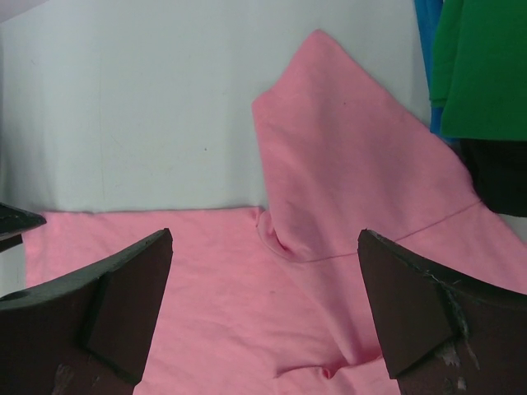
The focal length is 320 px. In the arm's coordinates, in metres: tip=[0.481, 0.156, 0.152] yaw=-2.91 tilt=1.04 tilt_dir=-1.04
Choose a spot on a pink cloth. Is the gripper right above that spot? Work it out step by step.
Pink cloth: at (352, 164)
Where the gripper would land: (336, 231)
Error right in the picture ~ 0.016 m
Error up in the picture ~ 0.053 m
Picture right, in the arm's axes = (cos(yaw), sin(yaw)) = (cos(-2.91), sin(-2.91)) = (-0.973, -0.230)
Picture up, in the arm's axes = (-sin(yaw), cos(yaw)) = (0.230, -0.973)
Move = error right * picture right + error up * picture up = 0.016 * (-0.973, -0.230) + 0.053 * (0.230, -0.973) = (-0.003, -0.055) m
Goal = tip + move = (0.481, 0.156) + (-0.003, -0.055) = (0.478, 0.101) m
Distance to move = sqrt((-0.003)**2 + (-0.055)**2) = 0.055 m
Lined up (within 0.02 m)? 0.055 >= 0.02, so no
